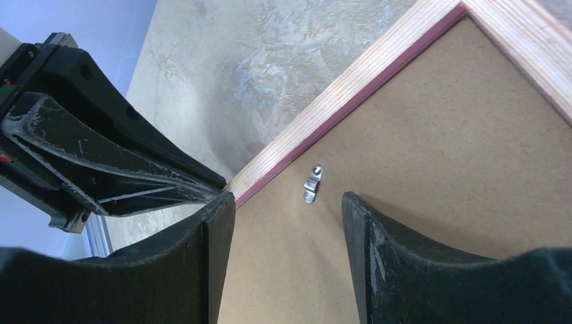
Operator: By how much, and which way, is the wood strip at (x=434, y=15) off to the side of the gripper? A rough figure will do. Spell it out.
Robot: right by six centimetres
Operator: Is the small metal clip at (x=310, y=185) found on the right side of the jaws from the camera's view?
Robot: yes
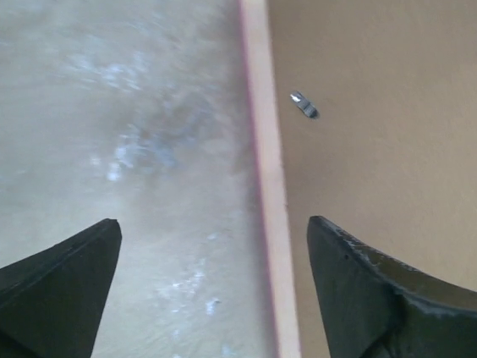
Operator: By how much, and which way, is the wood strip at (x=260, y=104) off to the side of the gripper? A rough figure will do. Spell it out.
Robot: right by three centimetres
